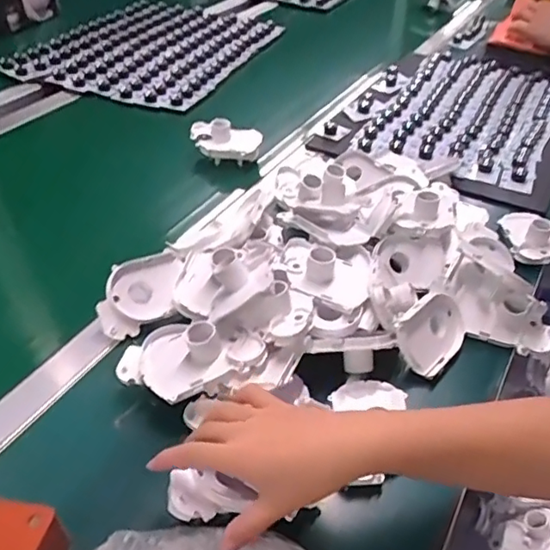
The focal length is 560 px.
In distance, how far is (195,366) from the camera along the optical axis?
47.8 cm

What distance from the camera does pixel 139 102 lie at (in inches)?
37.44

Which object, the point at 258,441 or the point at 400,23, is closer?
the point at 258,441

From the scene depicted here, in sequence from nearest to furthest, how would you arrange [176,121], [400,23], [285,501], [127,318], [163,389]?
1. [285,501]
2. [163,389]
3. [127,318]
4. [176,121]
5. [400,23]

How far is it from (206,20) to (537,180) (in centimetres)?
74.5

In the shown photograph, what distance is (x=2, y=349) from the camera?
1.093 metres

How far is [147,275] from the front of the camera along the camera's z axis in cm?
58.1

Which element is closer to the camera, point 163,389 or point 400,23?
point 163,389

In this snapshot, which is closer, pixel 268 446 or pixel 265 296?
pixel 268 446

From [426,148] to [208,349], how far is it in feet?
1.656

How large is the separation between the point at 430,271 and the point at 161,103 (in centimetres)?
54.7

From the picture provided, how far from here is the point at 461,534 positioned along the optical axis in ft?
1.980

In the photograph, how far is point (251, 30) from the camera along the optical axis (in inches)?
46.42

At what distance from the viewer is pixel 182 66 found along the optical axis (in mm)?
1026

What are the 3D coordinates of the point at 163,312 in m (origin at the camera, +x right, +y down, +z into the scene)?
(-0.111, 0.039, 0.570)

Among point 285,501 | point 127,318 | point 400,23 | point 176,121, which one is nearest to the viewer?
point 285,501

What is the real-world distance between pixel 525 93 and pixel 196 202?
59.3cm

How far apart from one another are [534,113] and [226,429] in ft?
2.539

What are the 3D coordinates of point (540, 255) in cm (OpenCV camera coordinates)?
(31.1, -2.2, 64.3)

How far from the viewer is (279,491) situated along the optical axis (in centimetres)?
36.3

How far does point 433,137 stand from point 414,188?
0.586ft

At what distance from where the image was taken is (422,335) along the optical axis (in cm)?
51.8

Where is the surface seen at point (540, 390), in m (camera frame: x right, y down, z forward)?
(0.379, 0.165, 0.766)
